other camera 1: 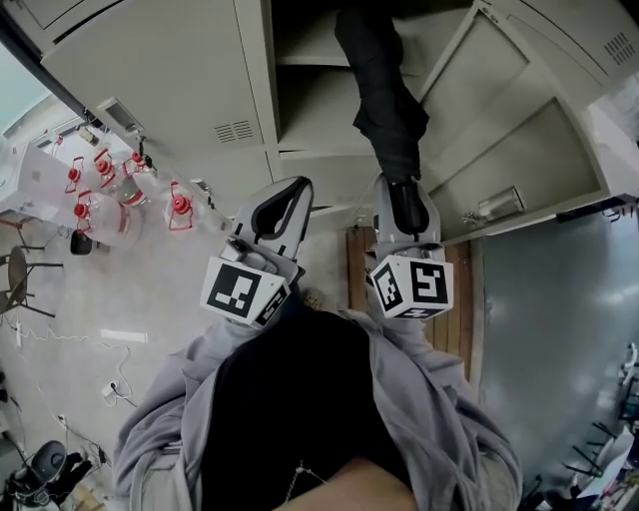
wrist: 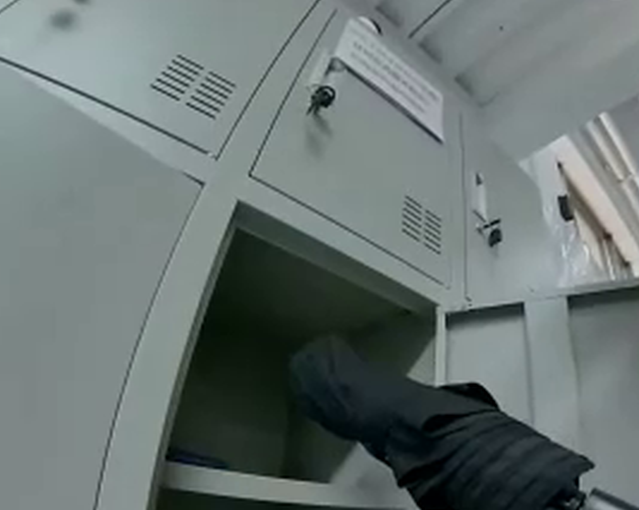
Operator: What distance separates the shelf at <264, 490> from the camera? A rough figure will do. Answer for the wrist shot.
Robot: 26 centimeters
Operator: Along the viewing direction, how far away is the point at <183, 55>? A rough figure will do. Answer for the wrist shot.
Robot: 36 centimeters
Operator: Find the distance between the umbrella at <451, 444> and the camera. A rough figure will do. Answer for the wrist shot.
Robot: 17 centimeters
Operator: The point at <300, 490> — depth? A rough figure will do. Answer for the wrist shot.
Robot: 28 centimeters
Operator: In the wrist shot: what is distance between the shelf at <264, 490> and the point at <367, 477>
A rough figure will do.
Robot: 18 centimeters
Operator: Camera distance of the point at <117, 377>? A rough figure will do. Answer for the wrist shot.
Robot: 21 centimeters
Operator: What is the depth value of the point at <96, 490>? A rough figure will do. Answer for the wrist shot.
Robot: 17 centimeters
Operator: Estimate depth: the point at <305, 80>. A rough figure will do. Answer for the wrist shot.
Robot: 44 centimeters
